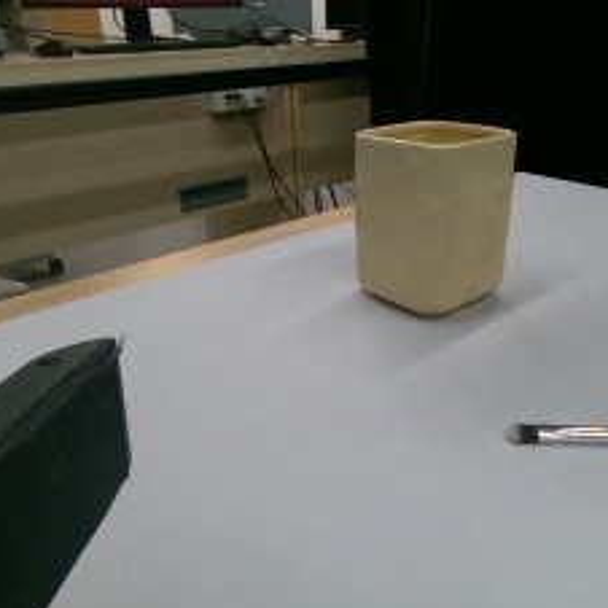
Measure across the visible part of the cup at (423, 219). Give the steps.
True size ≈ 9.8 cm
Edge pixels: (356, 219), (509, 219)
Size in pixels = 509 − 356 = 153 px
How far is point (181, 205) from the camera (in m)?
1.594
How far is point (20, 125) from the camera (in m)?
1.267
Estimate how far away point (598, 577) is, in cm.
19.9
